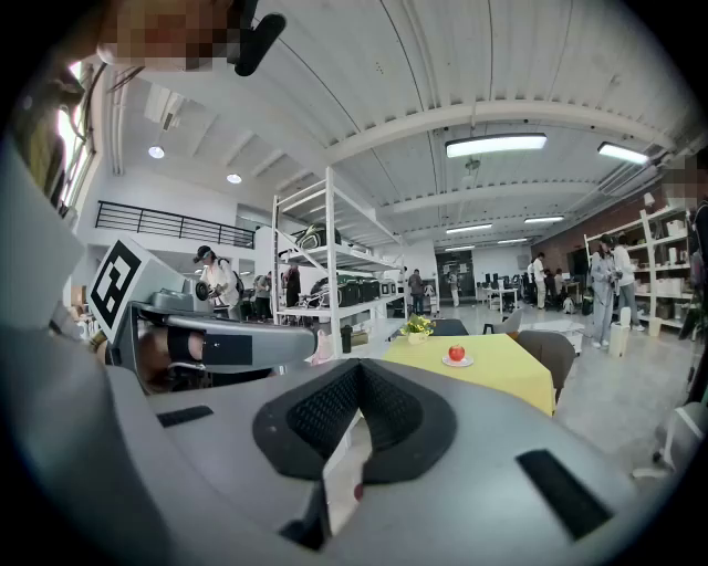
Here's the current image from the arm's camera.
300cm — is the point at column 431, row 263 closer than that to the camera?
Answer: no
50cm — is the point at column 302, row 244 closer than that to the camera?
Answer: no
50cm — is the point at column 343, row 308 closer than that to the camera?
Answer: no
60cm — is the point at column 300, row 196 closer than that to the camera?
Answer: no
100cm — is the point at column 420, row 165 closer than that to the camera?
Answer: no
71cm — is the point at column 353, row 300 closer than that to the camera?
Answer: no
